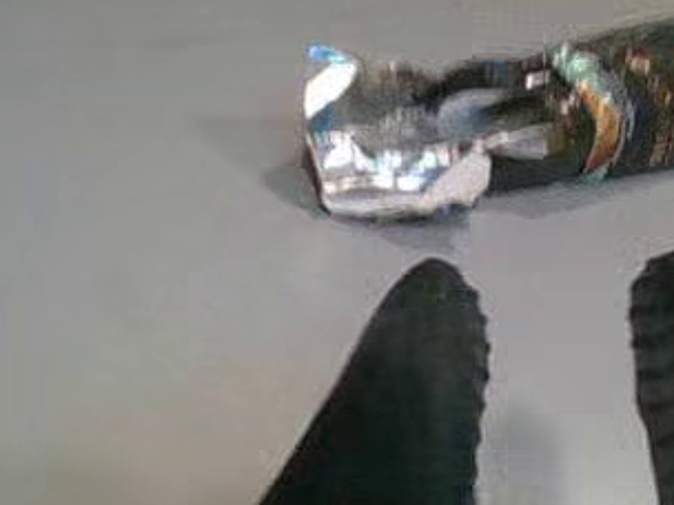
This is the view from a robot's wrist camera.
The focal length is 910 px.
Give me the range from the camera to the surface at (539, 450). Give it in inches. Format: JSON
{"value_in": 6.3}
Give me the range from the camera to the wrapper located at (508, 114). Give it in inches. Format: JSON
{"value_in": 9.2}
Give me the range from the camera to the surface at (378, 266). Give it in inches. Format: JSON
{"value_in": 8.1}
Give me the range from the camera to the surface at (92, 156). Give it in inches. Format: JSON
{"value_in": 9.2}
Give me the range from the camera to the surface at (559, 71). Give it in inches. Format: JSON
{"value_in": 9.3}
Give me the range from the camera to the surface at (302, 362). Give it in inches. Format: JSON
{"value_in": 7.0}
